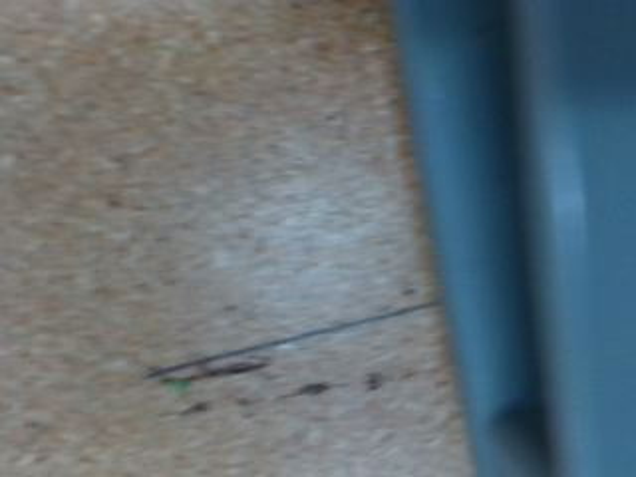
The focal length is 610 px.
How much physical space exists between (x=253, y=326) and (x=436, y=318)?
3.8 centimetres

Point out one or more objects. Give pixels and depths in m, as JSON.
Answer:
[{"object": "blue-grey vertical form", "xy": [507, 219], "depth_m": 0.111}]

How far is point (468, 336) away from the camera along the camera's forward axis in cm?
11.8

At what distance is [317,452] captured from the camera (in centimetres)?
13.1

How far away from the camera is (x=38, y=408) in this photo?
0.422 ft

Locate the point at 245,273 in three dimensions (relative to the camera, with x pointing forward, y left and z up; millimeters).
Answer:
(123, 17, -8)

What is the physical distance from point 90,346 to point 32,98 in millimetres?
51

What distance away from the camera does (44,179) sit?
120 millimetres

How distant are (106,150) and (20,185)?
1.8 cm

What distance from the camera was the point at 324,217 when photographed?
0.12m

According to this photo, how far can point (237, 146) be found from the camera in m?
0.12

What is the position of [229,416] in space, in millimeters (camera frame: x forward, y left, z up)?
(129, 21, -38)

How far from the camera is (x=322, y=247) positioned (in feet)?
0.40

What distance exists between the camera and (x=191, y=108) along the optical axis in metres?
0.12
